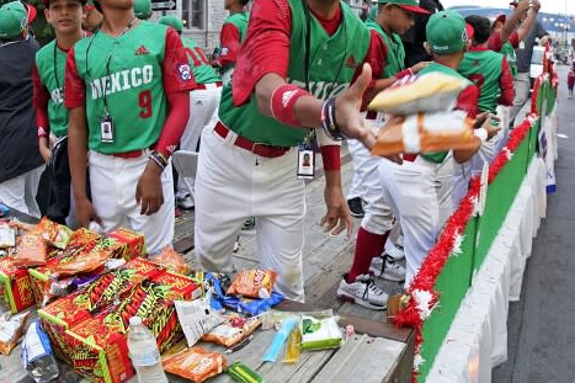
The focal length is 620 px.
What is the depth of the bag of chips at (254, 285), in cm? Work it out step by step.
Opposite edges: (230, 282), (275, 286)
Actual size ~ 20.9 cm
Apparent size = sqrt((275 - 230)**2 + (286 - 282)**2) = 45 px
Depth = focal length * actual size / apparent size = 620 * 20.9 / 45 = 288.0 cm
